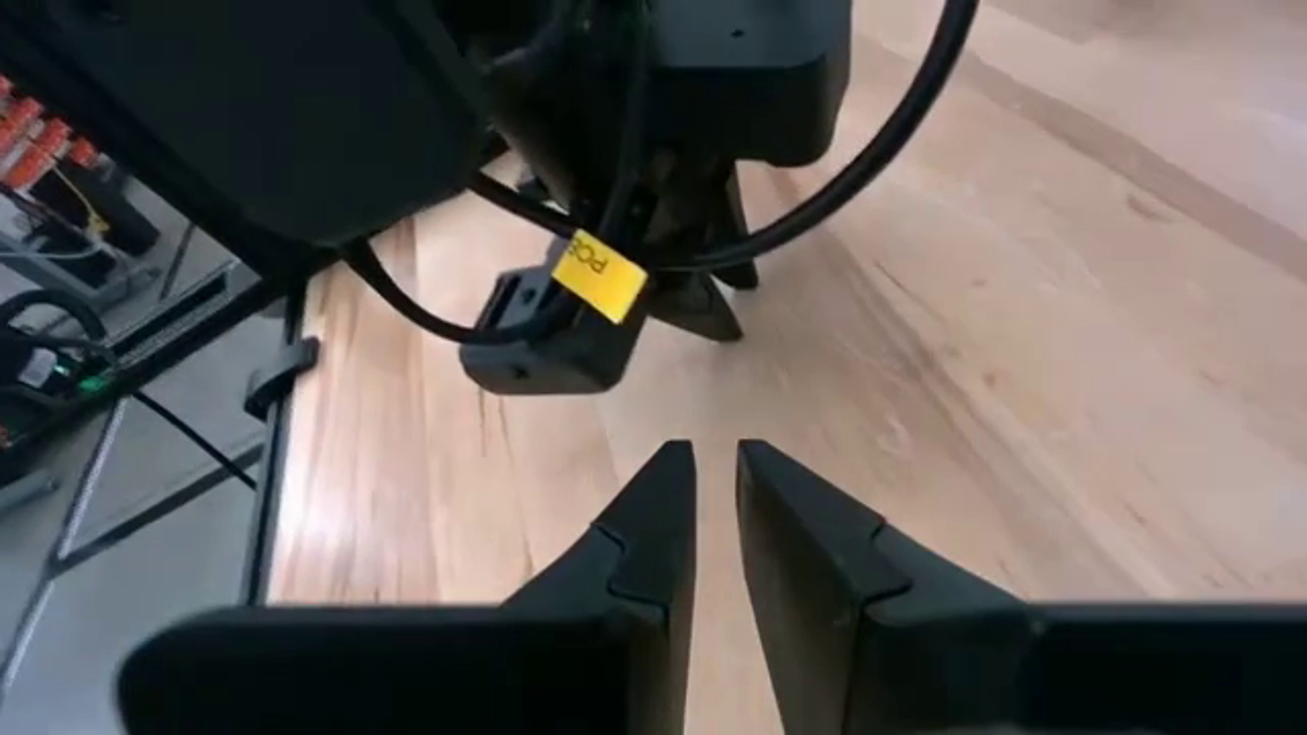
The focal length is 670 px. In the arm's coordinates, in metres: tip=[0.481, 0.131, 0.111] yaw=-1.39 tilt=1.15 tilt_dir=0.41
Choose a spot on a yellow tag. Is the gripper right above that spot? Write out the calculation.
Yellow tag: at (595, 270)
Spot straight below the gripper: (876, 677)
Error right in the picture ~ -0.030 m
Error up in the picture ~ 0.075 m
Picture right, in the arm's axes = (cos(yaw), sin(yaw)) = (cos(-1.39), sin(-1.39)) = (0.180, -0.984)
Picture up, in the arm's axes = (-sin(yaw), cos(yaw)) = (0.984, 0.180)
Move = error right * picture right + error up * picture up = -0.030 * (0.180, -0.984) + 0.075 * (0.984, 0.180) = (0.068, 0.043) m
Target = tip + move = (0.481, 0.131) + (0.068, 0.043) = (0.549, 0.174) m
Distance to move = sqrt(0.068**2 + 0.043**2) = 0.080 m
Lined up (within 0.02 m)? 0.080 >= 0.02, so no
